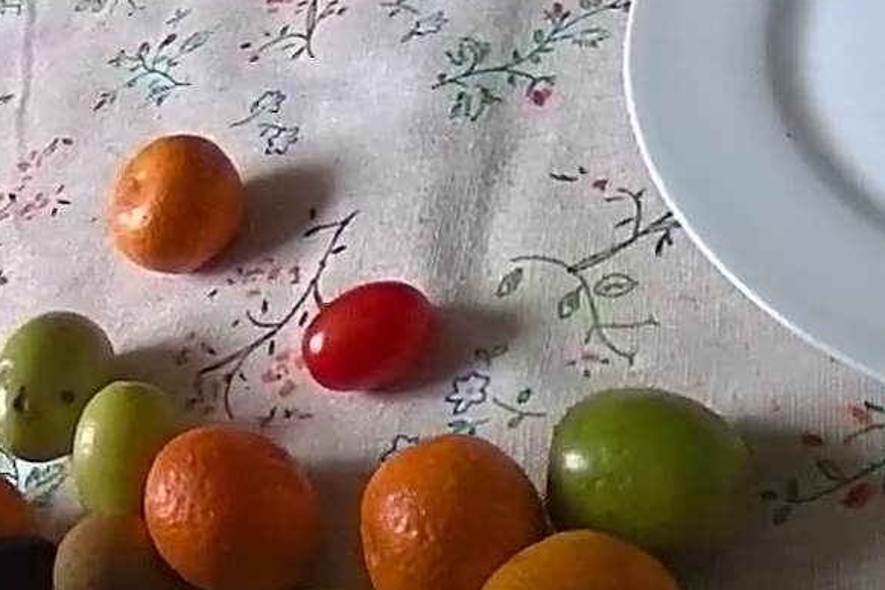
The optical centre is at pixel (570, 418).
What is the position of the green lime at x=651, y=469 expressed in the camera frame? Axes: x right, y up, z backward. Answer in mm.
(12, -11, -174)
